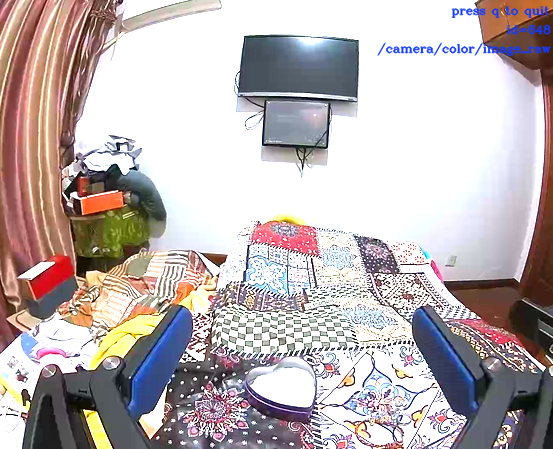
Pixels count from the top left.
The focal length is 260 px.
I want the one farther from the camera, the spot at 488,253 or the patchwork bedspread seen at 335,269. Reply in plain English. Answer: Farther: the spot at 488,253
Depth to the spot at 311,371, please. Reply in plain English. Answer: 332 mm or so.
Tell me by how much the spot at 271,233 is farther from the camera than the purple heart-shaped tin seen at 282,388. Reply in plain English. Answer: I'd say 616 mm.
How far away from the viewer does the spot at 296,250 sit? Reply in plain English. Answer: The depth is 884 mm.
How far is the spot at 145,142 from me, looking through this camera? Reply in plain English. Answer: It's 1650 mm away.
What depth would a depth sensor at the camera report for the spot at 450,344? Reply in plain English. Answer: It's about 69 mm away.
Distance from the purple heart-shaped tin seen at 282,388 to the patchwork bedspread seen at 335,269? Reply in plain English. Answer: They're about 549 mm apart.
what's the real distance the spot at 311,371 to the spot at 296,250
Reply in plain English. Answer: Straight line: 566 mm.
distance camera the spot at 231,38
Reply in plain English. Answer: Close to 1430 mm.
